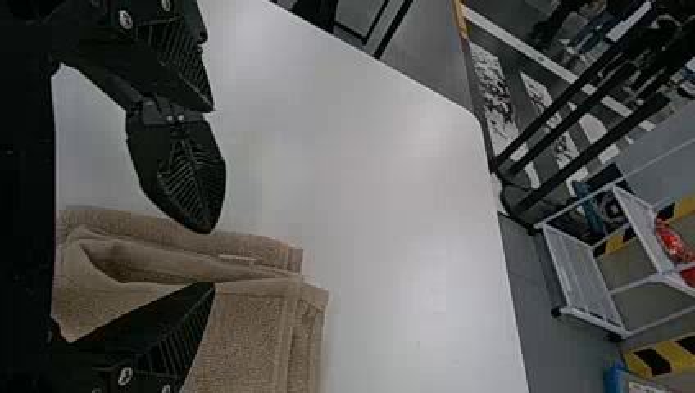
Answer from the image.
Looking through the camera, point (x=517, y=27) is about 5.4 metres away.
The distance between the lens and point (x=410, y=244) is 0.4 metres.
The distance separating point (x=363, y=275) and point (x=490, y=72) is roughly 3.8 metres.
Along the camera's viewing axis, point (x=379, y=285) is 0.4 metres out.
Point (x=490, y=72) has a depth from the camera of 3.6 metres.
Point (x=363, y=275) has a depth from the camera of 0.4 metres.
The camera sees point (x=672, y=333) at a depth of 1.6 metres.
Point (x=656, y=200) is at a depth of 1.9 metres.
